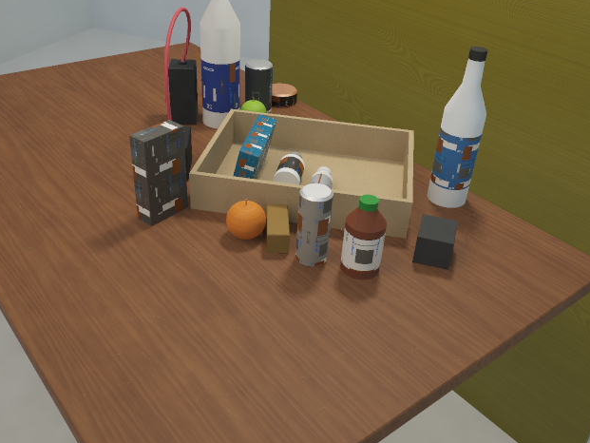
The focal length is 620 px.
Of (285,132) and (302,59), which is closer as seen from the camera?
(285,132)

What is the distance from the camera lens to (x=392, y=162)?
1345 mm

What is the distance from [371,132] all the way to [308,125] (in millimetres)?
138

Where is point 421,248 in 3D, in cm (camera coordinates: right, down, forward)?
(21.1, 4.5, 102.9)

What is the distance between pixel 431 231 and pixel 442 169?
0.19 meters

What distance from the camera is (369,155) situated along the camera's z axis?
1.35 meters

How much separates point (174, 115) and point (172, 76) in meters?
0.09

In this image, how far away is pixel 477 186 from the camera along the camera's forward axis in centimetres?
165.1

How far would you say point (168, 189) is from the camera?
109.3 cm

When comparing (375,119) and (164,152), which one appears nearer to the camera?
(164,152)

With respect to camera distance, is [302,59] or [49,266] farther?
[302,59]

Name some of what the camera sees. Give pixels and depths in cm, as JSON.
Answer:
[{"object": "box", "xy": [159, 171], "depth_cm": 105.7}, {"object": "bottle", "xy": [459, 137], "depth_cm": 112.3}]

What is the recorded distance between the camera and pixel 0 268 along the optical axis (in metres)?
0.98

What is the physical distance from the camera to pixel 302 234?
990 mm

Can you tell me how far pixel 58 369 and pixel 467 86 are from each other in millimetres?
805

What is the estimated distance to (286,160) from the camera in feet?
4.00

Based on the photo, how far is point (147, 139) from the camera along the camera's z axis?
101.3 cm

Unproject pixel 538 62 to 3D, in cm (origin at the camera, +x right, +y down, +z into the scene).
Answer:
(55.3, -36.2, 140.5)
